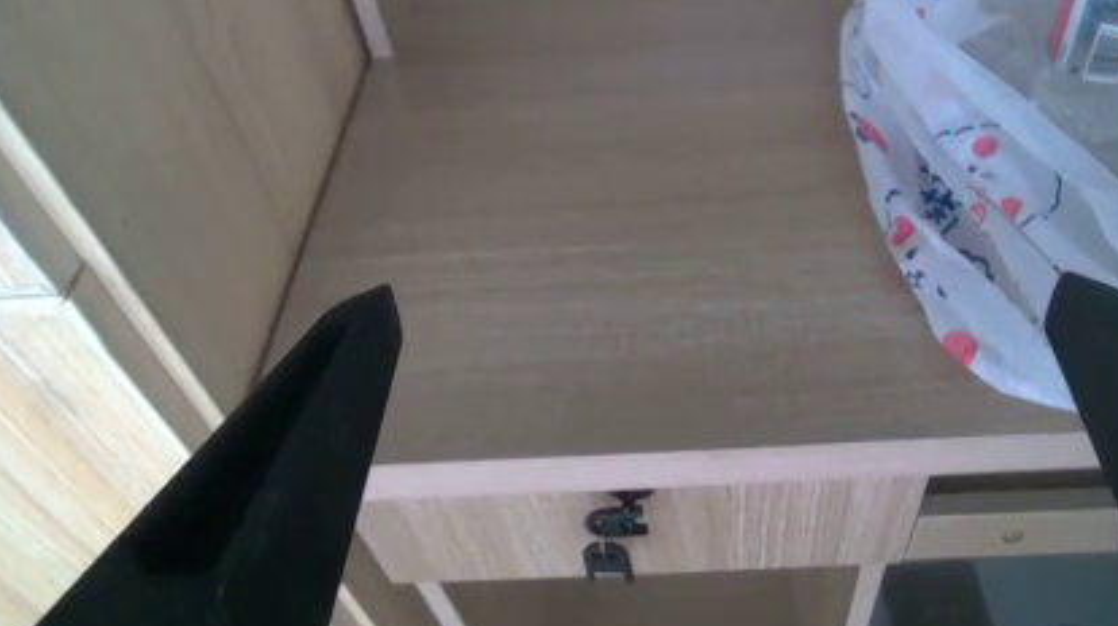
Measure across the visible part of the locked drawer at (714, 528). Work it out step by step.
Actual span ≈ 27.9 cm
Edges: (369, 544), (914, 520)
Span in pixels = √((914 - 369)² + (544 - 520)²) = 546 px
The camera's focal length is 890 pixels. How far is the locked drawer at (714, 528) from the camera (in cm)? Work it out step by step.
Depth = focal length · actual span / span in pixels = 890 · 27.9 / 546 = 45.5 cm
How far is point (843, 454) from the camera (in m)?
0.374
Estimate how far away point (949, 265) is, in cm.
38.2
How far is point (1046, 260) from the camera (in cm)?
33.7
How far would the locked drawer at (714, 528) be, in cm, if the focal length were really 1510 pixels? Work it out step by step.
Depth = focal length · actual span / span in pixels = 1510 · 27.9 / 546 = 77.2 cm
